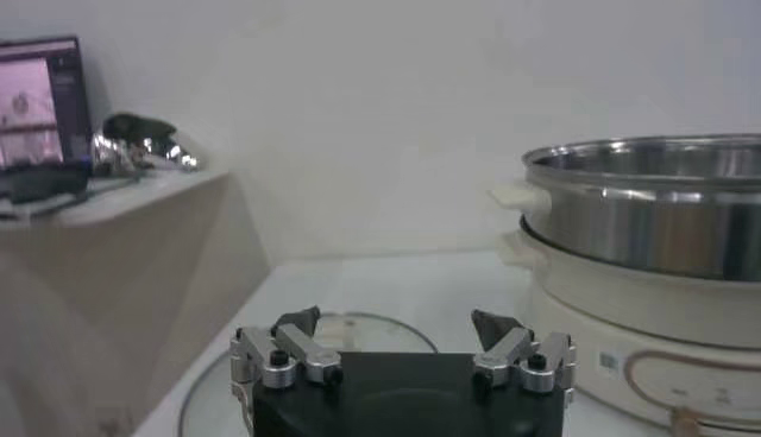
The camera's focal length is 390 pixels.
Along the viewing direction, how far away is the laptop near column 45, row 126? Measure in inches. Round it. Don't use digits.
Thirty-one inches.
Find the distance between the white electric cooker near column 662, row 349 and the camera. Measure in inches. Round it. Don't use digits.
Twelve inches.
